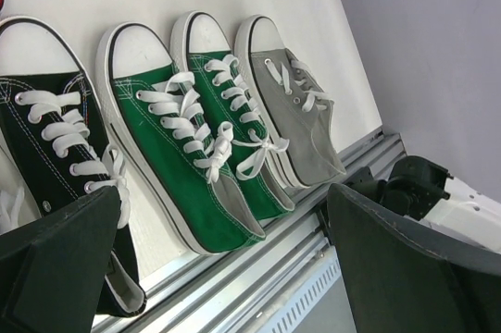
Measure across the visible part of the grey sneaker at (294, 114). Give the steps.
Physical span ~ 24.3 cm
Edge pixels: (264, 16), (317, 184)
Span in the image = sqrt((317 - 264)**2 + (184 - 16)**2) = 176 px
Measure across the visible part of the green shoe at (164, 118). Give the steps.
Physical span ~ 24.7 cm
Edge pixels: (108, 32), (247, 245)
Span in the image = sqrt((247 - 108)**2 + (245 - 32)**2) = 254 px
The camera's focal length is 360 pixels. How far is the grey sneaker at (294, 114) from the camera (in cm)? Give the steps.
Depth = focal length * physical span / span in the image = 360 * 24.3 / 176 = 49.7 cm
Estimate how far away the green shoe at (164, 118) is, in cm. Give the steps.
Depth = focal length * physical span / span in the image = 360 * 24.7 / 254 = 35.0 cm
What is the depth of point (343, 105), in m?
0.688
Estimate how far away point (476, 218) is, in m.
0.486
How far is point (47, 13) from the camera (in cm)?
33.5
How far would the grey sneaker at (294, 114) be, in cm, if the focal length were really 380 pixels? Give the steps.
Depth = focal length * physical span / span in the image = 380 * 24.3 / 176 = 52.5 cm
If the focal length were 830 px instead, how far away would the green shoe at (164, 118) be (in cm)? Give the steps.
Depth = focal length * physical span / span in the image = 830 * 24.7 / 254 = 80.7 cm
